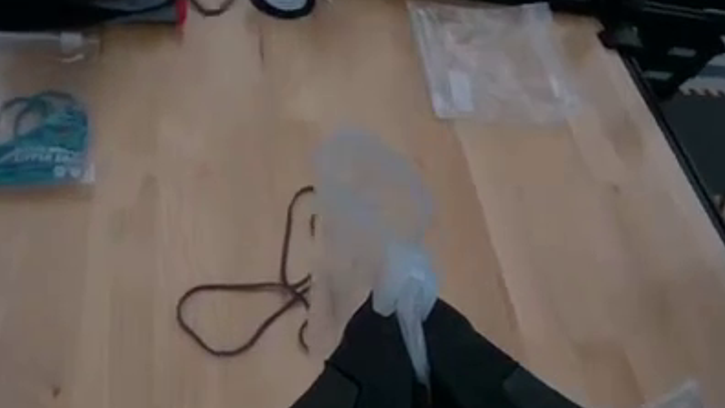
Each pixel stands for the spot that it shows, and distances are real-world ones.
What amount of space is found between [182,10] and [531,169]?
0.34 m

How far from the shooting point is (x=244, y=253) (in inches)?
16.25

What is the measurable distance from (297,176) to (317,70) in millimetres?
125

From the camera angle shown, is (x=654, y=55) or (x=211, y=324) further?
(x=654, y=55)

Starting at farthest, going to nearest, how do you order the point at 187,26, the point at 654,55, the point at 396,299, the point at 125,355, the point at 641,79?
1. the point at 654,55
2. the point at 641,79
3. the point at 187,26
4. the point at 125,355
5. the point at 396,299

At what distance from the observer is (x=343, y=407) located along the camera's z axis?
0.06 m

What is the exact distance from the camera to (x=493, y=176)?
1.708 ft

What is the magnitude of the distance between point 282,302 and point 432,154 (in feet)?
0.65

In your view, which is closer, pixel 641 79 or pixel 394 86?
pixel 394 86

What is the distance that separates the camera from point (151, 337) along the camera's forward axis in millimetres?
362

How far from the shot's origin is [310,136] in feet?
1.61

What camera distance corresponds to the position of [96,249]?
38.5 cm

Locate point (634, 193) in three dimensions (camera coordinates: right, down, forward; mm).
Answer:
(255, -10, 558)

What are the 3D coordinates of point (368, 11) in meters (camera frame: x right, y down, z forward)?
(0.006, -0.197, 0.609)

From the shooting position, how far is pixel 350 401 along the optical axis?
0.214 ft

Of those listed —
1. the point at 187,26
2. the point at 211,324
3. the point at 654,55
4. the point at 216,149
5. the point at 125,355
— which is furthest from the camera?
the point at 654,55

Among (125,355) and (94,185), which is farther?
(94,185)

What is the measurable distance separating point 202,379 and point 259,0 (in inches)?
14.29

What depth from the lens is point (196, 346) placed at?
367 millimetres

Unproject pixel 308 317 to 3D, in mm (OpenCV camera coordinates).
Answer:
(-37, 77, 400)

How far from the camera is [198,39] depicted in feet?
1.71

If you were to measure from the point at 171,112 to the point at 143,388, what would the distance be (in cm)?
21.8

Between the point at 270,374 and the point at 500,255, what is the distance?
20.8 cm
